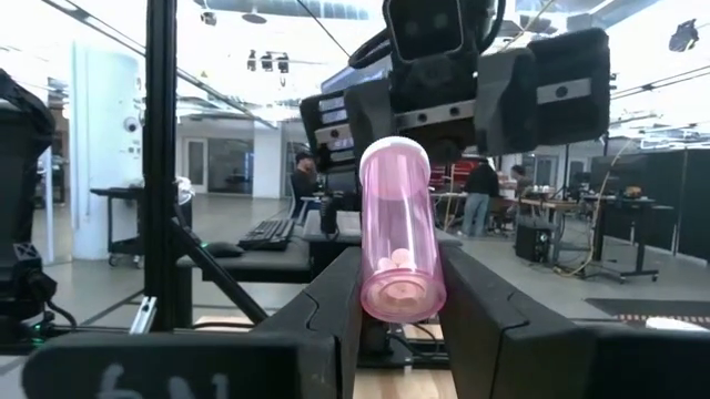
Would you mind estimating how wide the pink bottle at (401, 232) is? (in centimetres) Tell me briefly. Approximately 2.1 centimetres.
